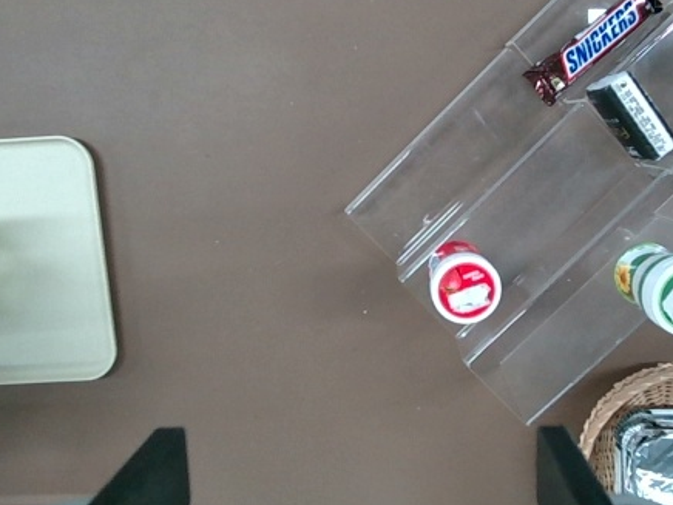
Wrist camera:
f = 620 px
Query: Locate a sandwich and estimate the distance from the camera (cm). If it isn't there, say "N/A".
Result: N/A
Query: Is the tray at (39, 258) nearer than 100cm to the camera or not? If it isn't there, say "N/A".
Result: Yes
